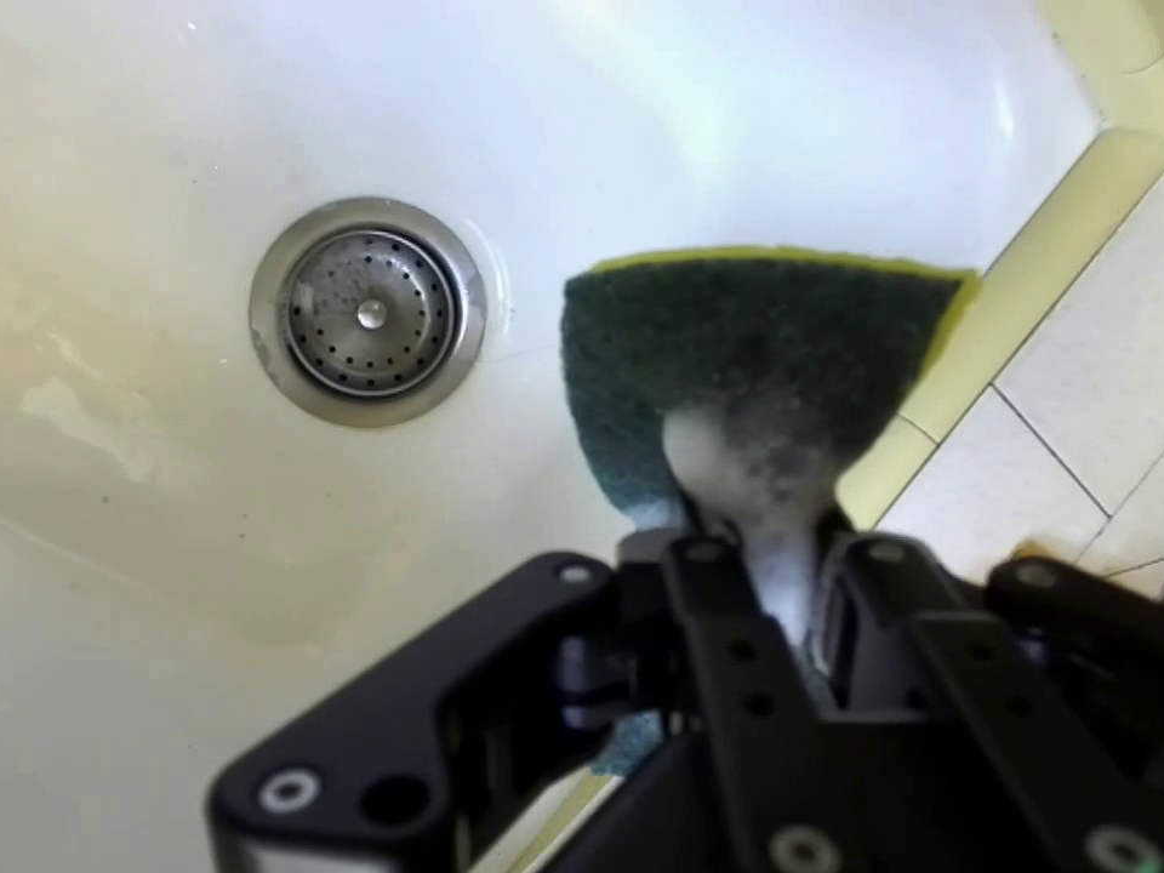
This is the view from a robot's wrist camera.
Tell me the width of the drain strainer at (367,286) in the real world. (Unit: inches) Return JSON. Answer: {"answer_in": 4.3}
